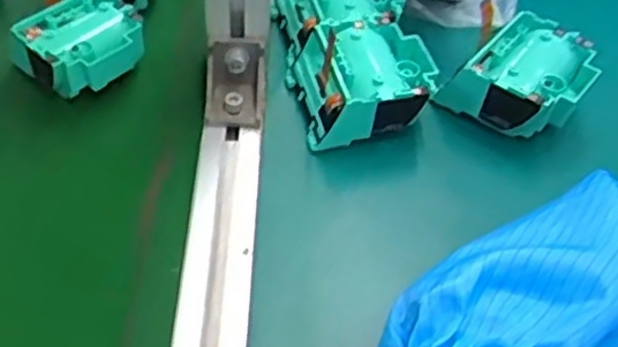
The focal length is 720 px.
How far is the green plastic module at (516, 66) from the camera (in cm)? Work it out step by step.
Opposite edges: (483, 125), (576, 31)
True size ≈ 8.3 cm
Size in the image = √((576 - 483)² + (125 - 31)²) = 132 px
Distance = focal length × true size / size in the image = 720 × 8.3 / 132 = 45.3 cm
